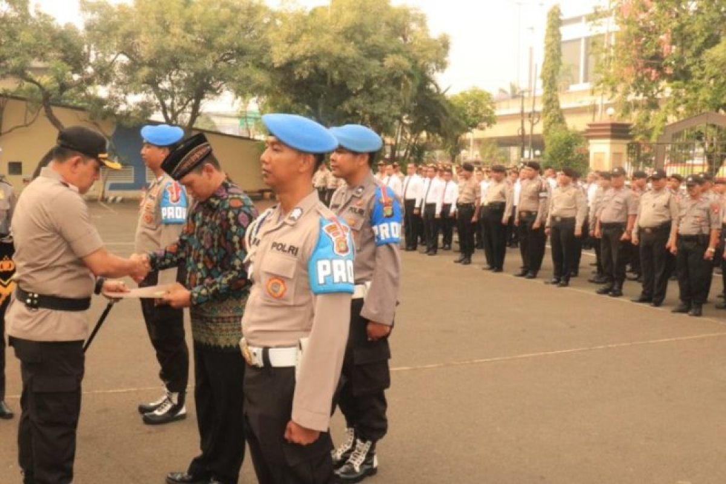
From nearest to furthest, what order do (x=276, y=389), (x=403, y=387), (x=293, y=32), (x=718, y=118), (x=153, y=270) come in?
(x=276, y=389) → (x=153, y=270) → (x=403, y=387) → (x=718, y=118) → (x=293, y=32)

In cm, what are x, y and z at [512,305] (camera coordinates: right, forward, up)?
(189, 1020, -80)

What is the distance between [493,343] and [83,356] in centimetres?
477

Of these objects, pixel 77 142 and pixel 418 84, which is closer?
pixel 77 142

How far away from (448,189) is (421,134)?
1500 centimetres

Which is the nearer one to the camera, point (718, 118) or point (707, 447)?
point (707, 447)

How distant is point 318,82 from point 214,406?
25.2 meters

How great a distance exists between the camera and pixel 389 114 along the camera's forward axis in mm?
27875

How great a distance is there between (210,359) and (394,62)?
24386mm

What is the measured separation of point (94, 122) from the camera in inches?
1173

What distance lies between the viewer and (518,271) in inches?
534

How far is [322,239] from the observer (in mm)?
2863

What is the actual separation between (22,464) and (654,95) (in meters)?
20.5

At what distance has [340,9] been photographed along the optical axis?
92.2ft

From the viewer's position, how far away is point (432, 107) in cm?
2988

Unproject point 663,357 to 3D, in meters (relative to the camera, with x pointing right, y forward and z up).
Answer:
(2.80, 7.54, -1.08)

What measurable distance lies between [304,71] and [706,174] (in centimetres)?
1869

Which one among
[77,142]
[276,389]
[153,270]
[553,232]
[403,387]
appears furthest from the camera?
[553,232]

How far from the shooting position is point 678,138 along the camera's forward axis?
17.2 meters

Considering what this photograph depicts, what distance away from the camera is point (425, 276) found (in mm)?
12820

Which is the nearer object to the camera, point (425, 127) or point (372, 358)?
point (372, 358)

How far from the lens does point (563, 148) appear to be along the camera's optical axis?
1065 inches

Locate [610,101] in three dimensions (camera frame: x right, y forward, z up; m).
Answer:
(7.75, 25.30, 4.40)
